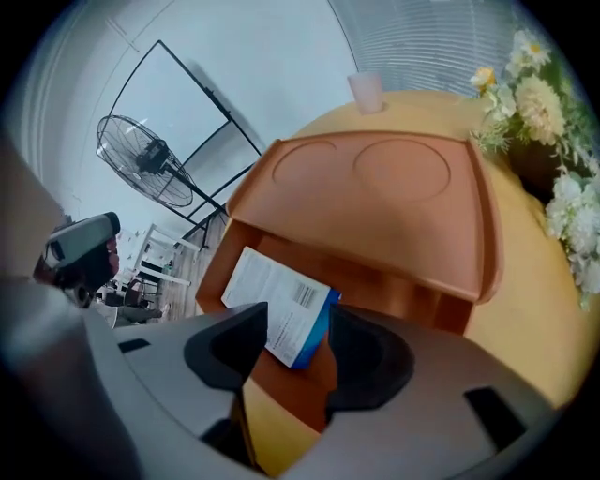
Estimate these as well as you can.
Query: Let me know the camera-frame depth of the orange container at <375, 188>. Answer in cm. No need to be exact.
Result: 10 cm.
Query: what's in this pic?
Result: A gripper camera view of an orange-brown box holding a white and blue package, on a yellow-topped table with flowers beside it.
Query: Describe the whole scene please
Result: Two black-tipped gripper fingers are over an open orange-brown bin with a white and blue package that has a barcode on it. The bin sits on a yellow surface with a small pale pink cup behind it and white and yellow flowers on the right. In the background on the left are a black fan, a whiteboard-like panel on a dark frame and a white chair-like piece of furniture, with another grey device nearer the camera.
